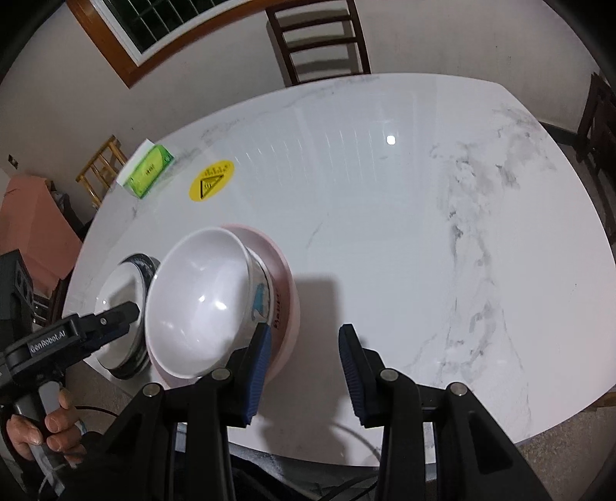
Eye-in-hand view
> How far off is the surface at [334, 374] from whoever took this picture? A rough figure will do.
The camera is separated from the surface at [334, 374] by 20 cm.
> Q: distance between the surface at [180, 345] and the surface at [144, 251]? A rough figure will do.
As the crow flies, the surface at [180, 345] to the surface at [144, 251] is 29 cm.
> Quick one: depth of the surface at [308, 267]? A rough figure will do.
From the viewpoint of this photo, the surface at [308, 267] is 25 cm away.
> Report the depth difference of the surface at [144, 251] with respect to the surface at [180, 345]. A rough figure will do.
The surface at [144, 251] is more remote from the camera than the surface at [180, 345] by 19 cm.
> What distance separates the surface at [449, 348] from the camera? A rough figure will do.
The camera sees the surface at [449, 348] at a depth of 17 cm.
> Tell me which of the surface at [331, 163] and the surface at [347, 236] is more distant from the lens.
Comparing the surface at [347, 236] and the surface at [331, 163], the more distant object is the surface at [331, 163].
